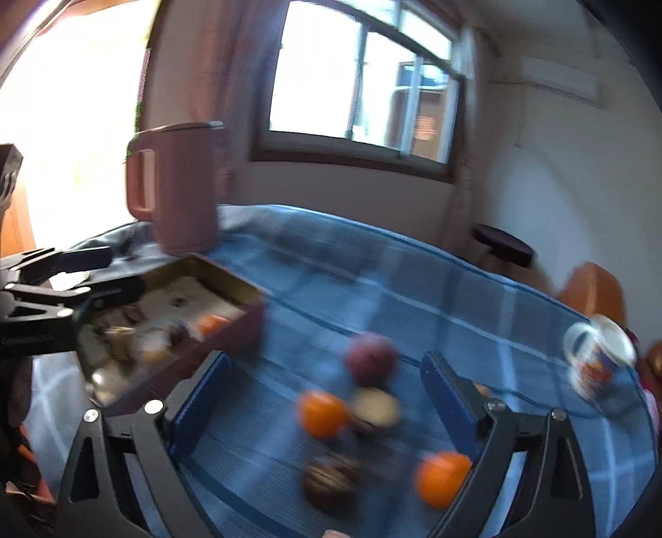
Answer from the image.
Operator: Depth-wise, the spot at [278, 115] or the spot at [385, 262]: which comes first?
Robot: The nearer one is the spot at [385, 262].
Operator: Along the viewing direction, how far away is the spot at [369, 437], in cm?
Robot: The camera is 17.4 cm from the spot at [369, 437].
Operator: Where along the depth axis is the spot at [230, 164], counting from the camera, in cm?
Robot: Close to 92.9 cm.
